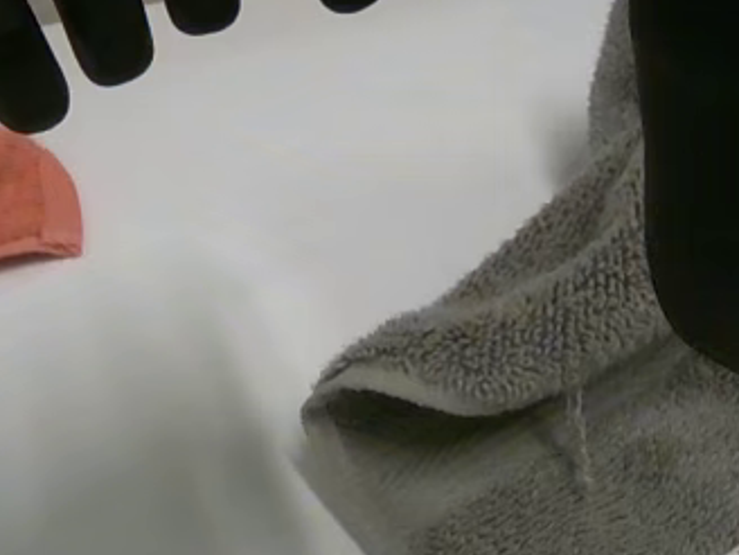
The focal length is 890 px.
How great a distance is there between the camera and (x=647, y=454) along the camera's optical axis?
236 mm

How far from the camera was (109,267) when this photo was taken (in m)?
0.33

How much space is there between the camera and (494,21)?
0.52 meters

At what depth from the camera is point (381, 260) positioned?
1.071 feet

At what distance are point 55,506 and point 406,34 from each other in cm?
35.6

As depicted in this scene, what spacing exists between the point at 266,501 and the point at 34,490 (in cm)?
6.5

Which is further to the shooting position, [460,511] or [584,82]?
[584,82]

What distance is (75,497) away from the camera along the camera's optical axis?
24.3 centimetres

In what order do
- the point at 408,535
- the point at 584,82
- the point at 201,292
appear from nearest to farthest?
the point at 408,535 < the point at 201,292 < the point at 584,82

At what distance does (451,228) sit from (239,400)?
11.3 centimetres

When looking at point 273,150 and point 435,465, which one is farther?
point 273,150

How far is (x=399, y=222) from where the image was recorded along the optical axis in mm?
345

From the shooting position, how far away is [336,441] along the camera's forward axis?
0.785 ft

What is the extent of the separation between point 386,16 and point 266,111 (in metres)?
0.15

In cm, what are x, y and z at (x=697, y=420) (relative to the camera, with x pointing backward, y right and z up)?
(-24.1, 8.7, -3.8)

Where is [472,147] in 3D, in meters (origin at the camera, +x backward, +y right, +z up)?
(-0.388, 0.045, 0.057)

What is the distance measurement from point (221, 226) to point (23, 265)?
0.250ft

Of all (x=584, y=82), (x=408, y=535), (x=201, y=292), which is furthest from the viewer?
(x=584, y=82)

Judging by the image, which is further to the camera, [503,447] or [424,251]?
[424,251]

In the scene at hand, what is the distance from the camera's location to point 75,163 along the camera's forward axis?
39.5cm

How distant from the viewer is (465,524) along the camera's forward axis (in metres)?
0.23

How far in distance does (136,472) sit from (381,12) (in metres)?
0.38

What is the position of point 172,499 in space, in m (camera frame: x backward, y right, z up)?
(-0.242, -0.054, -0.061)
